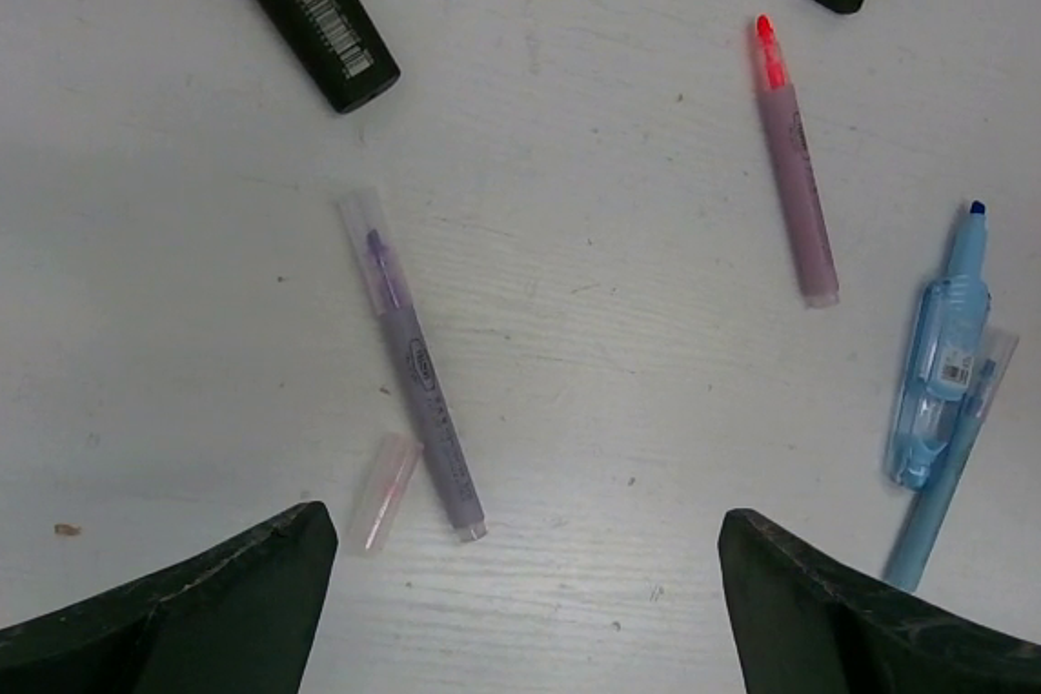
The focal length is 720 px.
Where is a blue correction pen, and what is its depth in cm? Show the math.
Position in the image: (956, 303)
Edge pixels: (909, 489), (980, 203)
Span in pixels = sqrt((980 - 909)^2 + (489 - 203)^2) = 295 px
Real span ≈ 11.8 cm
Depth = focal length * real span / span in pixels = 720 * 11.8 / 295 = 28.8 cm
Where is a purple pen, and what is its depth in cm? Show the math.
Position in the image: (363, 208)
Edge pixels: (356, 194), (471, 540)
Span in pixels = sqrt((471 - 356)^2 + (540 - 194)^2) = 365 px
Real span ≈ 12.0 cm
Depth = focal length * real span / span in pixels = 720 * 12.0 / 365 = 23.7 cm
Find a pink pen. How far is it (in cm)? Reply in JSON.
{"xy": [774, 88], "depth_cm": 25.5}
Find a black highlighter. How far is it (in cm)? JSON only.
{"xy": [337, 44], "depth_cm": 21.1}
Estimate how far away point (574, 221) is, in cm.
24.8
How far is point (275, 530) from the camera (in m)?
0.125
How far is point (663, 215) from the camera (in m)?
0.256
